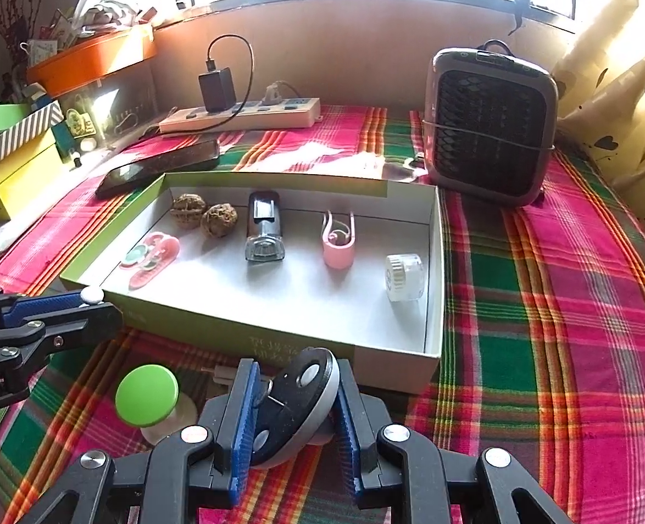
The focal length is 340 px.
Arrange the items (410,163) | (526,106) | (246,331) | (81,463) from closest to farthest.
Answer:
1. (81,463)
2. (246,331)
3. (526,106)
4. (410,163)

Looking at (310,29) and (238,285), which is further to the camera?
(310,29)

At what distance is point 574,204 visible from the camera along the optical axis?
291mm

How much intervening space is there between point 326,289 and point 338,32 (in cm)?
48.2

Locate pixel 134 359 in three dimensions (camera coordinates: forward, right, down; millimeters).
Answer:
(177, -113, 59)

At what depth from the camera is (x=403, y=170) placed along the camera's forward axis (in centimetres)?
32.5

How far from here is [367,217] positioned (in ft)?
0.87

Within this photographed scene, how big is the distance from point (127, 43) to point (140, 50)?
0.04 meters

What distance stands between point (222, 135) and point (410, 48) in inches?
13.15

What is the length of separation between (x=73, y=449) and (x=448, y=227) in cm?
30.1

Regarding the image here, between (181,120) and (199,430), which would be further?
(181,120)

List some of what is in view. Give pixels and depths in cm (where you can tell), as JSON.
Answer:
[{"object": "black flashlight", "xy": [264, 229], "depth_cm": 22.8}, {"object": "green round lid", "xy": [146, 395], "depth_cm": 12.9}, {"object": "shallow green-sided box", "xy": [211, 325], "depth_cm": 15.8}, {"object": "phone", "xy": [161, 166]}, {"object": "white cap", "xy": [404, 276], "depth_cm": 18.3}]

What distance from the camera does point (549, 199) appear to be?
295 millimetres

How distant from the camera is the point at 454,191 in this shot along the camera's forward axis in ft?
0.97

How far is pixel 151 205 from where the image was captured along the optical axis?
0.27 m

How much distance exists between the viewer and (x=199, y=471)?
0.06 meters

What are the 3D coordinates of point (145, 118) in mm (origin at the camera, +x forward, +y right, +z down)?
(593, -360, -309)

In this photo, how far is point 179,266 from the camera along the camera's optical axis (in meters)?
0.23
